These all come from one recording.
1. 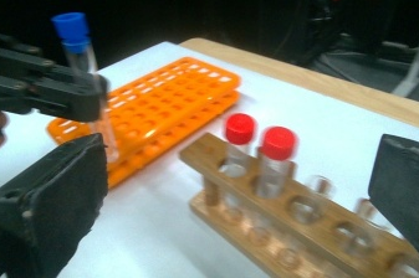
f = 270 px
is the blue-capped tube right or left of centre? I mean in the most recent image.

left

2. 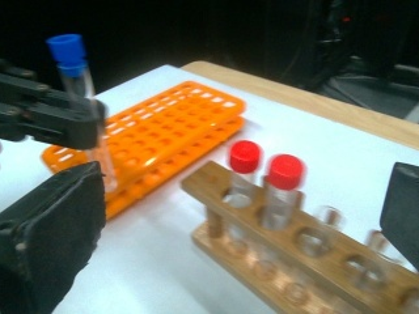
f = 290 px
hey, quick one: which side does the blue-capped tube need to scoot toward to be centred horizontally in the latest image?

right

